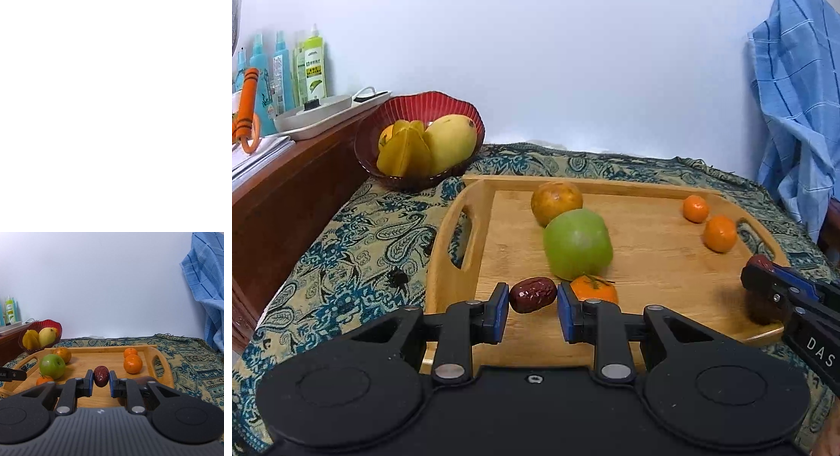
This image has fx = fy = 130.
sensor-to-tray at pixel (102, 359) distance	35.2 cm
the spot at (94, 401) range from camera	20.6 cm
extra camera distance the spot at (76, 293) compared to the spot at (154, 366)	35.3 cm
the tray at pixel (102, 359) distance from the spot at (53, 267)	63.9 cm
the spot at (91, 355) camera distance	38.4 cm
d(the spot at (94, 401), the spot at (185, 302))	65.4 cm
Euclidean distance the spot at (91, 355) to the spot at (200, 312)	63.6 cm
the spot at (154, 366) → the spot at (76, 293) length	56.2 cm
